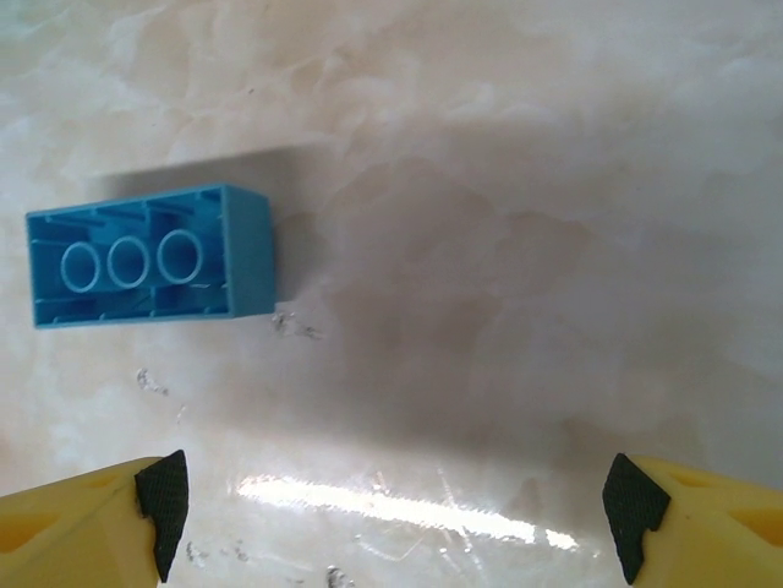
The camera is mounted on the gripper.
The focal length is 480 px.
Measure longest side of the blue lego located at (184,254). Measure in centimetres. Round it.

6 centimeters

How wide does the hand have to open to take the blue lego located at (184,254) in centimetres? Round it.

3 centimeters

How far into the scene is the blue lego located at (184,254), counting from the camera in centimetres? Round it.

12 centimeters

